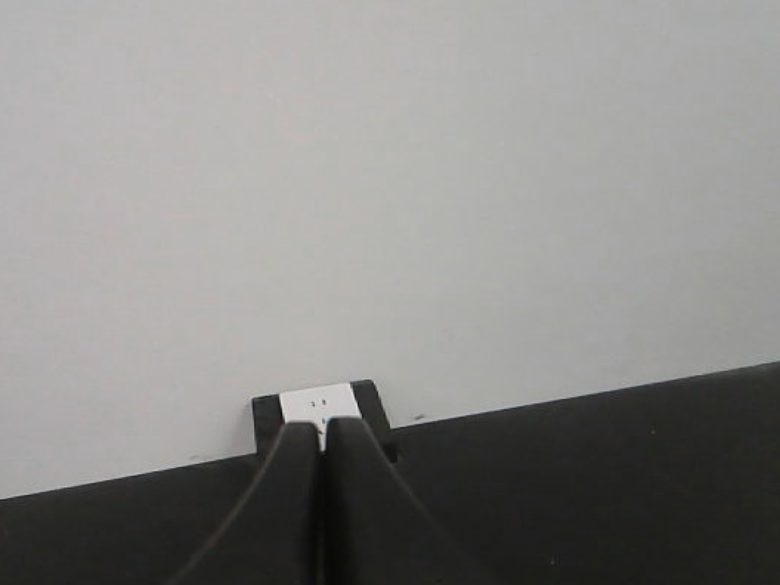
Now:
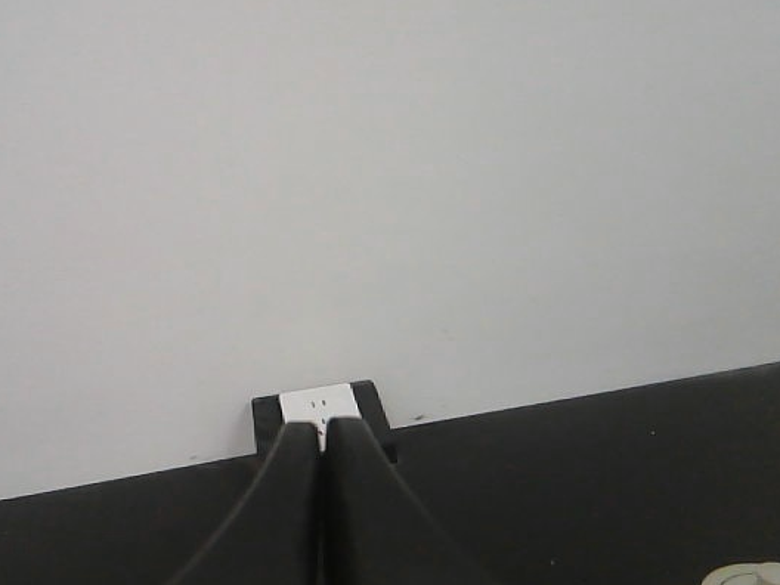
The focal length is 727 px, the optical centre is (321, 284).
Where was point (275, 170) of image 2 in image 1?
[274, 169]
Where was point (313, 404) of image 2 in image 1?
[313, 403]
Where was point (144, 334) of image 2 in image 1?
[143, 334]
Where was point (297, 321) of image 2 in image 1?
[297, 320]
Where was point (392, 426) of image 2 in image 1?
[392, 425]
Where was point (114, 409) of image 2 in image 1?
[113, 409]
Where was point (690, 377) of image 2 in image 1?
[690, 377]
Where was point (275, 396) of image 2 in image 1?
[275, 396]
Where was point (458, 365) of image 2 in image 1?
[458, 365]
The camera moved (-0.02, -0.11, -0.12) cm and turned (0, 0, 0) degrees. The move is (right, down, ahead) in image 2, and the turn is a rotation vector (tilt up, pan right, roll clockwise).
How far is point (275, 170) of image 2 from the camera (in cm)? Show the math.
Match in image 1: (274, 169)
Lens distortion: small
With the camera's turn undone = (274, 169) rotated by (0, 0, 0) degrees = (274, 169)
Parallax in x = 274 - 275 = -1 px, too small to triangulate
Estimated depth ≈ 79.4 cm
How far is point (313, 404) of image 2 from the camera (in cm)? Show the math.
Match in image 1: (313, 403)
Lens distortion: small
With the camera's turn undone = (313, 403) rotated by (0, 0, 0) degrees = (313, 403)
Parallax in y = 403 - 404 = -1 px, too small to triangulate
Estimated depth ≈ 83.4 cm
